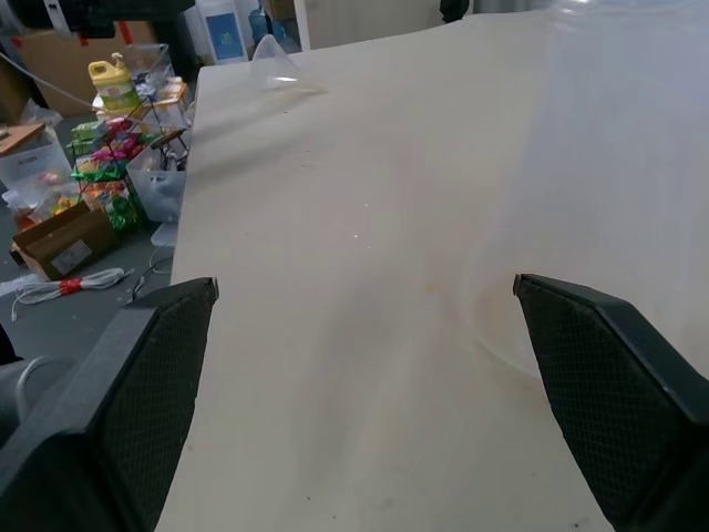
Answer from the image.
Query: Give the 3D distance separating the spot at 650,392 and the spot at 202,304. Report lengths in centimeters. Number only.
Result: 8.1
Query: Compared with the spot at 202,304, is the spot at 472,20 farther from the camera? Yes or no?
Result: Yes
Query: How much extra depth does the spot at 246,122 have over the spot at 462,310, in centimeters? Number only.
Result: 26.5
